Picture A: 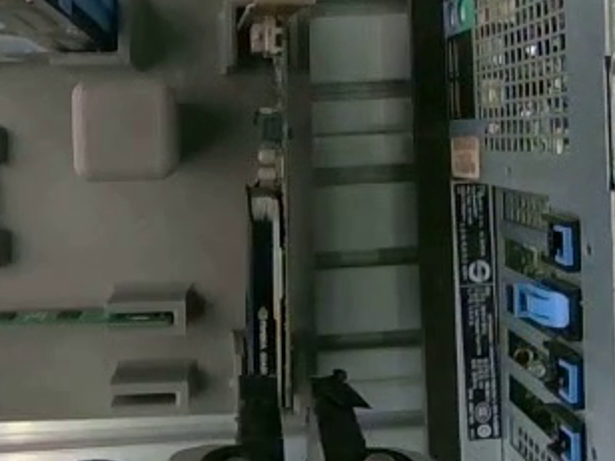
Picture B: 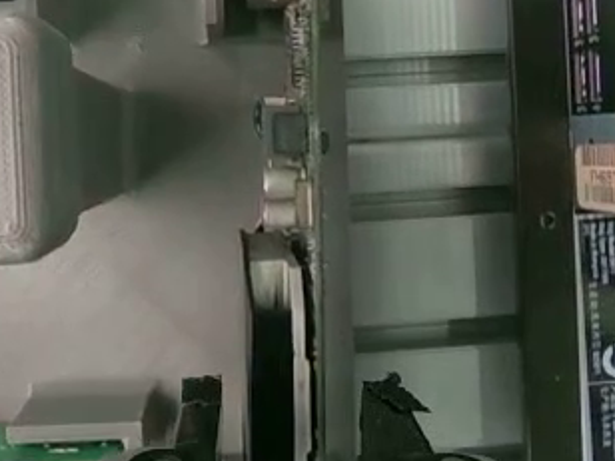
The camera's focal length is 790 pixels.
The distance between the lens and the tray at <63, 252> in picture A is 14.2 inches.
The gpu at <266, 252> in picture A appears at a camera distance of 11.6 inches.
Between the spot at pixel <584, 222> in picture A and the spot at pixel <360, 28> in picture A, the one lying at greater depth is the spot at pixel <360, 28> in picture A.
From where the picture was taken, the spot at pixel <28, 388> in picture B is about 9.0 inches away.
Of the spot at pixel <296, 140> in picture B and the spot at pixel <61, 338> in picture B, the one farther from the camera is the spot at pixel <61, 338> in picture B.
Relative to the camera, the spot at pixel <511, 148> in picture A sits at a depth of 11.2 inches.
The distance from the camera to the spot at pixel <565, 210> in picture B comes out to 8.9 inches.
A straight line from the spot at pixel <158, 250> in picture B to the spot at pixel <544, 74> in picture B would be 4.7 inches long.
